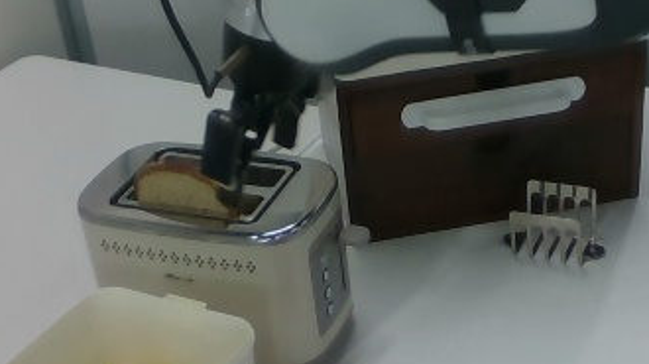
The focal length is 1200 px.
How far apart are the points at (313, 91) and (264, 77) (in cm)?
12.6
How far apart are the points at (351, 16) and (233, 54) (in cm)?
21.5
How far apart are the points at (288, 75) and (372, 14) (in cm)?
20.9
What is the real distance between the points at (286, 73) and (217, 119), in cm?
6.3
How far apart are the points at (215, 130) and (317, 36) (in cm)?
21.2
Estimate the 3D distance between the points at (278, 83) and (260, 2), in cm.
17.4
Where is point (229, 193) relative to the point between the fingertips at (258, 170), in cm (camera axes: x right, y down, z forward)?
-1.9, 2.1, -5.3
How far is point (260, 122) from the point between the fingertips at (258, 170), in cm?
8.2
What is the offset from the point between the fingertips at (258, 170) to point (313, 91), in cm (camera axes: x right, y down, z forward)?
4.7, -6.8, 0.5
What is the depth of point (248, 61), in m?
0.902
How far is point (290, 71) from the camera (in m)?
0.908
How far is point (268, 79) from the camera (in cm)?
91.0
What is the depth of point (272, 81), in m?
0.911
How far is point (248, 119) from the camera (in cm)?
93.3
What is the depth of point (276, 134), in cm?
105.3
